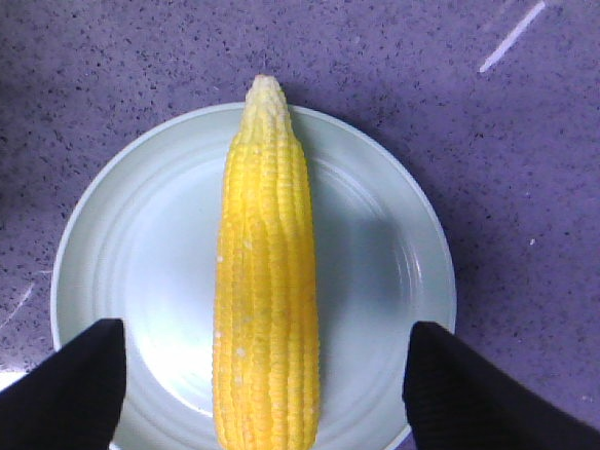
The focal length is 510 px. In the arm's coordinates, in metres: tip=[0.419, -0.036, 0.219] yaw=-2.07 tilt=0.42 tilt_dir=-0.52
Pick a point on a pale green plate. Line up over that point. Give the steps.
Pale green plate: at (374, 267)
Spot straight below the gripper: (264, 309)
Gap right in the image ≈ 0.058 m
Gap up in the image ≈ 0.018 m
Image right, in the arm's axes = (cos(yaw), sin(yaw)) = (cos(-2.07), sin(-2.07)) = (-0.479, -0.878)
Image up, in the arm's axes = (-sin(yaw), cos(yaw)) = (0.878, -0.479)
Move = gap right · image right + gap up · image up = 0.058 · (-0.479, -0.878) + 0.018 · (0.878, -0.479) = (-0.012, -0.060) m
New position = tip + move = (0.419, -0.036) + (-0.012, -0.060) = (0.407, -0.096) m
Length of the move = √((-0.012)² + (-0.060)²) = 0.061 m
Lined up already (within 0.02 m)? 0.061 ≥ 0.02, so no
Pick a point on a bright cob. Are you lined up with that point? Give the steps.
Bright cob: at (262, 205)
Spot straight below the gripper: (264, 309)
Gap right in the image ≈ -0.002 m
Gap up in the image ≈ 0.046 m
Image right, in the arm's axes = (cos(yaw), sin(yaw)) = (cos(-2.07), sin(-2.07)) = (-0.479, -0.878)
Image up, in the arm's axes = (-sin(yaw), cos(yaw)) = (0.878, -0.479)
Move = gap right · image right + gap up · image up = -0.002 · (-0.479, -0.878) + 0.046 · (0.878, -0.479) = (0.041, -0.020) m
New position = tip + move = (0.419, -0.036) + (0.041, -0.020) = (0.460, -0.056) m
Length of the move = √(0.041² + (-0.020)²) = 0.046 m
Lined up (within 0.02 m)? 0.046 ≥ 0.02, so no
